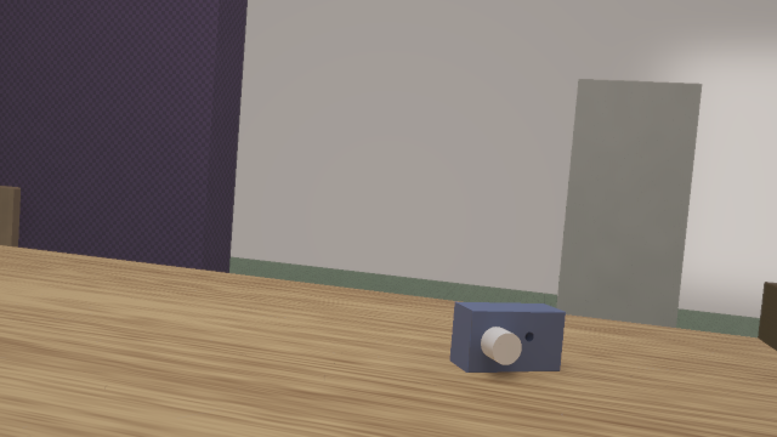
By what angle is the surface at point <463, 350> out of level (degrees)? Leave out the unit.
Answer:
90
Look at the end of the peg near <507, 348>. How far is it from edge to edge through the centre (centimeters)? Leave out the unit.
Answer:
1.9
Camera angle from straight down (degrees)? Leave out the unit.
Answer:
87
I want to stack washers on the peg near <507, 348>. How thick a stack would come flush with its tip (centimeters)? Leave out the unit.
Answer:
1.5
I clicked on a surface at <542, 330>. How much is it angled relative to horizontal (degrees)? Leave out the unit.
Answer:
90
